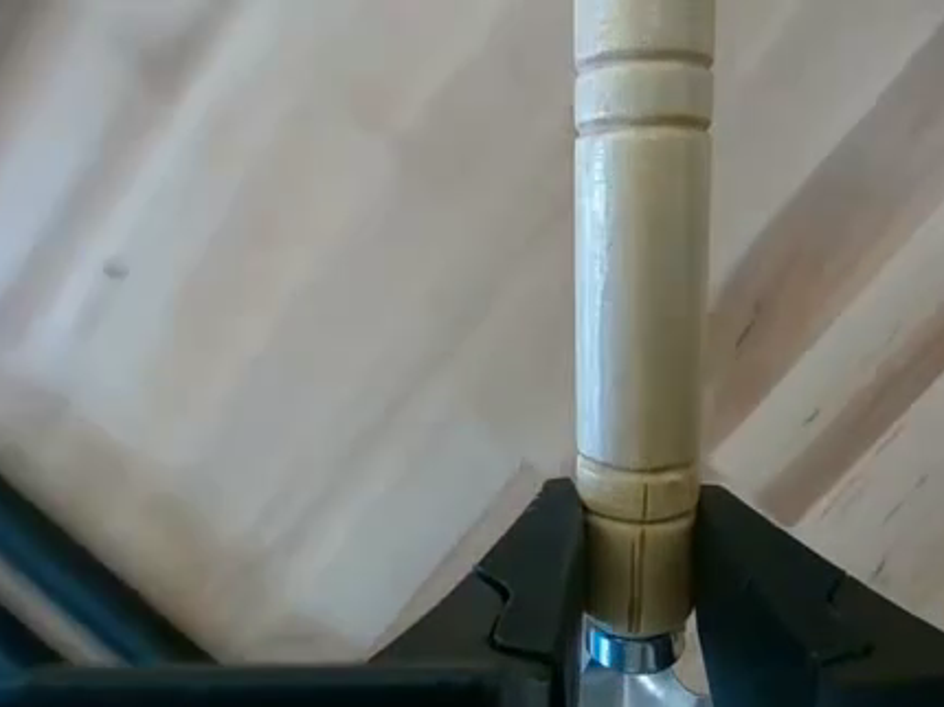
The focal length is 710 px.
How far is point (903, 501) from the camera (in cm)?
27.8
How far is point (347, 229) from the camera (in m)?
0.29
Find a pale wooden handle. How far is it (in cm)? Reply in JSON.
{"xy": [644, 40], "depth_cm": 8.1}
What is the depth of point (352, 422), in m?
0.31
